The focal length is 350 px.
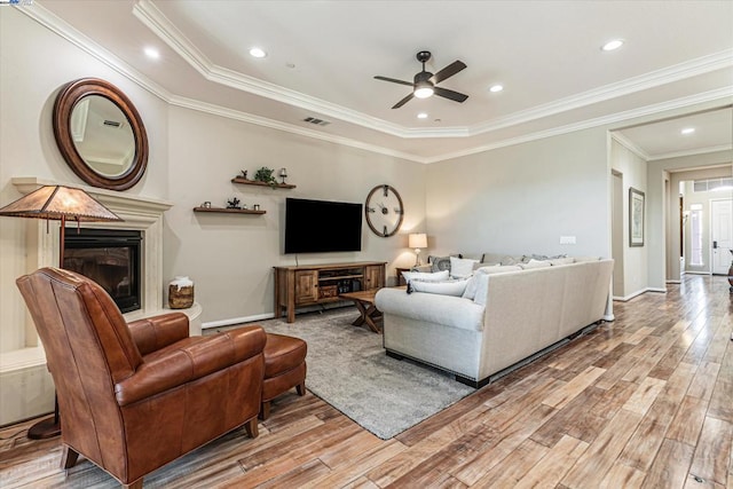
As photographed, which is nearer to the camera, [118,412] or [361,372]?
[118,412]

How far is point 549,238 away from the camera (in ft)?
17.7

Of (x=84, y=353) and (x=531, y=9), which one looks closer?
(x=84, y=353)

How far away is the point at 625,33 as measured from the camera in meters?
3.13

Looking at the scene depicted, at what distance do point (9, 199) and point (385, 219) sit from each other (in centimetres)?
503

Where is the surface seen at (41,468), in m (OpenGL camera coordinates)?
(-1.67, -1.15, -1.79)

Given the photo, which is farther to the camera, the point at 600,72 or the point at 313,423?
the point at 600,72

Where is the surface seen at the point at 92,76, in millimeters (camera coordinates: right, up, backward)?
(-2435, 1495, -3098)

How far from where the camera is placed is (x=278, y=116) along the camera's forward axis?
480cm

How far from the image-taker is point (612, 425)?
85.4 inches

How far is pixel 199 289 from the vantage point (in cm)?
440

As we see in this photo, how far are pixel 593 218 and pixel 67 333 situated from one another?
18.6ft

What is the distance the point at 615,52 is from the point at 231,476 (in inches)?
184

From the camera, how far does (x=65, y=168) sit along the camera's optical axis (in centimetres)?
286

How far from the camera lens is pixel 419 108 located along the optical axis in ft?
16.1

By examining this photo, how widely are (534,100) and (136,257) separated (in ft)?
16.7

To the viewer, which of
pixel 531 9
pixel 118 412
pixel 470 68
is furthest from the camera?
pixel 470 68

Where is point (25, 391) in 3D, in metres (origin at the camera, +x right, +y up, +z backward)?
(-2.20, -0.95, -2.25)

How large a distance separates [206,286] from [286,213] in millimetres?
1464

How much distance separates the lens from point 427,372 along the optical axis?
118 inches

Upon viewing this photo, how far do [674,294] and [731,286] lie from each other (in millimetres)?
1232

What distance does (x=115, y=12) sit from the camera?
2.66m

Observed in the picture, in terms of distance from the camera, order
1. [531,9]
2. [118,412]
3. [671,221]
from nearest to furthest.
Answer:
1. [118,412]
2. [531,9]
3. [671,221]
